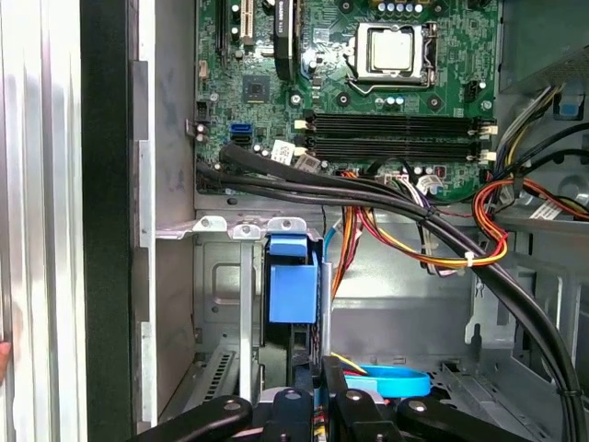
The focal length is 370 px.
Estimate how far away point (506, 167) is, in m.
0.290
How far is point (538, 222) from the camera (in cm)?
23.4
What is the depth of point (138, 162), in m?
0.149
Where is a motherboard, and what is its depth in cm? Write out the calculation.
Location: (326, 87)
Endpoints: (197, 90), (493, 100)
Size in the image = √((493 - 197)² + (100 - 90)²) = 296 px
Actual size ≈ 24.3 cm
Distance from the camera = focal length · actual size / size in the image = 370 · 24.3 / 296 = 30.4 cm
